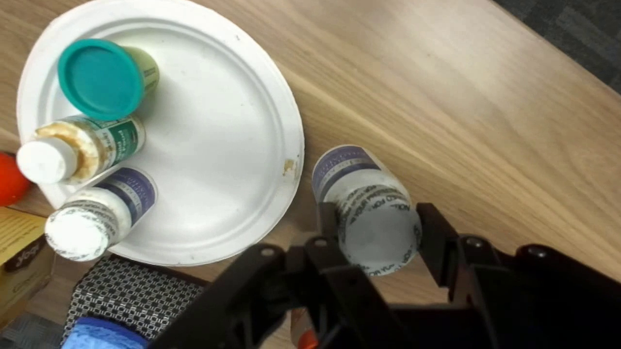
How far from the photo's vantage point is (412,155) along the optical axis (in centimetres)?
31.0

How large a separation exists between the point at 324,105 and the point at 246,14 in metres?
0.091

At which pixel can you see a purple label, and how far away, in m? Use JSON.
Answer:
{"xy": [347, 167], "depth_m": 0.187}

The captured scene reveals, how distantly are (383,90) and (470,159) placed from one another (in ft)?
0.329

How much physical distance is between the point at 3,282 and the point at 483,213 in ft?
1.299

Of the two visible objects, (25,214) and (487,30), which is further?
(25,214)

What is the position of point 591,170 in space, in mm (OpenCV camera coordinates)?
(250, -6, 318)

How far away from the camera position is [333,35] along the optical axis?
27.6cm

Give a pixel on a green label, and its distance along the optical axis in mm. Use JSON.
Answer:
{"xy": [121, 137], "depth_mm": 254}

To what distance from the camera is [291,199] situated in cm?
30.1

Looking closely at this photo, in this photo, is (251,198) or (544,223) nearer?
(251,198)

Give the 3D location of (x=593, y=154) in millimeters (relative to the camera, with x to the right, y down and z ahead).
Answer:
(248, -19, 314)

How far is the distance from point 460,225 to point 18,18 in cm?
39.9

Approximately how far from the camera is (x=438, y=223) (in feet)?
0.468

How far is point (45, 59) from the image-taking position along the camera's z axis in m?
0.257

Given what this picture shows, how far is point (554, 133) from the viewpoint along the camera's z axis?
0.307m

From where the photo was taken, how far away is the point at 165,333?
0.084 metres

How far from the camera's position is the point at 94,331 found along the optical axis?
10.42 inches

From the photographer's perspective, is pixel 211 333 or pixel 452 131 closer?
pixel 211 333
